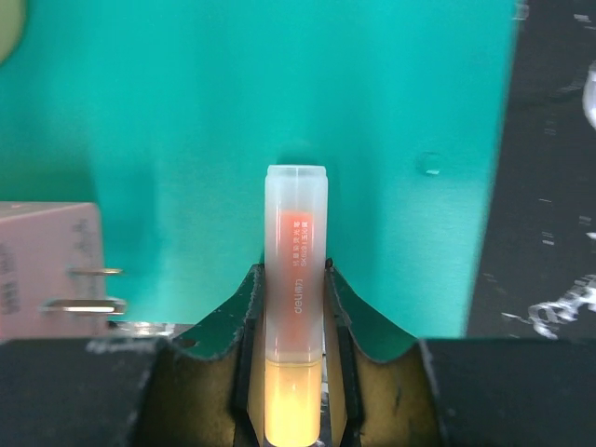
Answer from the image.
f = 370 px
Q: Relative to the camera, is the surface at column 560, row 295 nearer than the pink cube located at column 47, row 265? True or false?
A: false
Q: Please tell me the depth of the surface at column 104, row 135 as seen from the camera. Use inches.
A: It's about 5.6 inches away.
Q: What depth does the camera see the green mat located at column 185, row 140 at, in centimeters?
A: 14.1 centimeters from the camera.
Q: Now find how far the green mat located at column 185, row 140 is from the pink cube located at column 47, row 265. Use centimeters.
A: ~6.4 centimeters
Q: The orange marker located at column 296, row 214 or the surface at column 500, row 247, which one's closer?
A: The orange marker located at column 296, row 214 is the nearer one.
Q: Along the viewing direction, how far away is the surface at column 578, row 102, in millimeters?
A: That's 154 millimeters.
